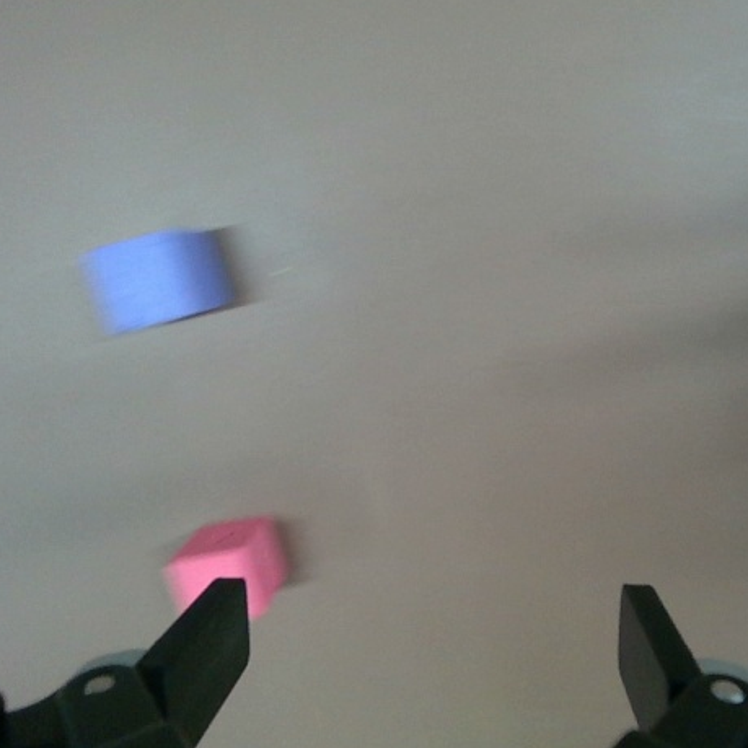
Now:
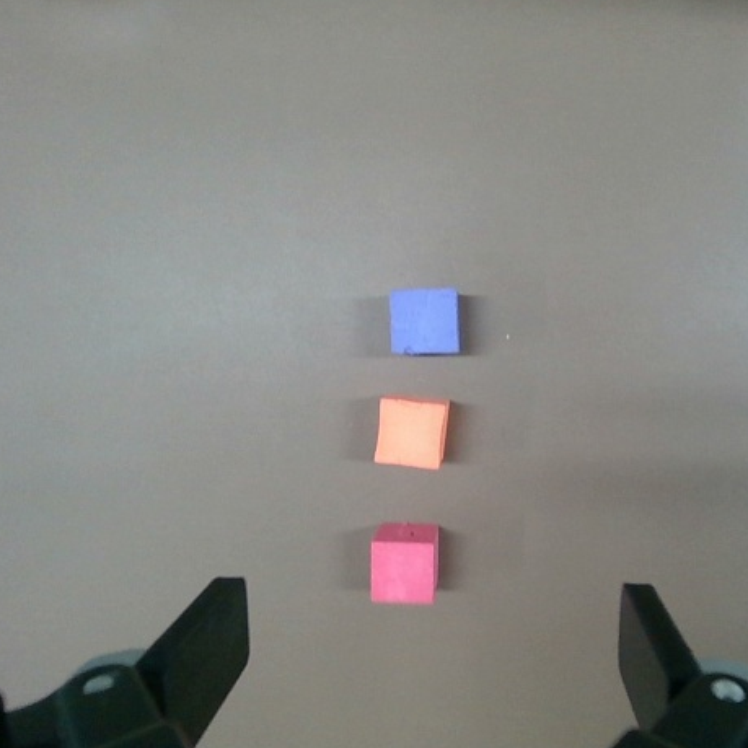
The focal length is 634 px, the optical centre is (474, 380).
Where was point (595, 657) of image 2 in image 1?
[486, 625]
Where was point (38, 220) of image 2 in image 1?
out of view
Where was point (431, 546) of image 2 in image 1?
[237, 553]
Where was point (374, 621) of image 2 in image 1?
hidden
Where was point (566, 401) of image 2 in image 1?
[377, 338]
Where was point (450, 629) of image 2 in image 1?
[311, 626]
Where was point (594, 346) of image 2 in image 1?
[395, 260]
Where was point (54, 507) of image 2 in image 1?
out of view
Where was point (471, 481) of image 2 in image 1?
[288, 457]
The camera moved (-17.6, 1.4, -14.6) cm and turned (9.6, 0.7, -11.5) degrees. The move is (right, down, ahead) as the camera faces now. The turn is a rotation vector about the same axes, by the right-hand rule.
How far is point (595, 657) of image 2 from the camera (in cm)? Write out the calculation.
In image 1: (486, 625)
Lens distortion: small
Without the rotation = (486, 625) rotated by (-9.6, -0.7, 11.5) degrees = (414, 753)
Shift in x = 414 - 595 = -181 px
Pixels from centre = 414 - 474 = -60 px
Depth = (focal length * move right - pixels from centre * move ahead) / shift = (634 * (-17.6) - (-60) * (-14.6)) / (-181) = (-11158.4 - 876) / (-181) = -12034.4 / (-181) = 66.5 cm
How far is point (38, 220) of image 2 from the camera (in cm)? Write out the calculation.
In image 1: out of view, so can't triangulate
Depth: about 63.7 cm
